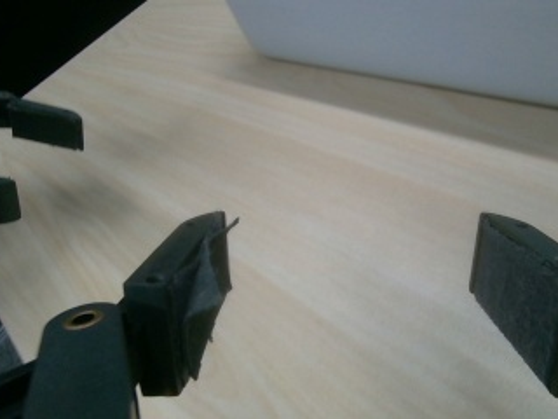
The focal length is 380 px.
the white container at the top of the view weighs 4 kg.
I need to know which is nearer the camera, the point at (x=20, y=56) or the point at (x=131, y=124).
point at (x=131, y=124)

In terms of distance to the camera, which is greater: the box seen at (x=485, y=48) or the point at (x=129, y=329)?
box seen at (x=485, y=48)

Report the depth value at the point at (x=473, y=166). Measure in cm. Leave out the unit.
17.9

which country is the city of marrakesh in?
morocco

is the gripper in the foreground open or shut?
the gripper is open, with a clear gap between its fingers.

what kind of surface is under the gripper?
it's a light surface with a wood-grain pattern, like a table top.

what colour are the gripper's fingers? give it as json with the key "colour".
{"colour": "black"}

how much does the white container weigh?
the white container weighs 4 kg.

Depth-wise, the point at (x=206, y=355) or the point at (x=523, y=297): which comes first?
point at (x=523, y=297)

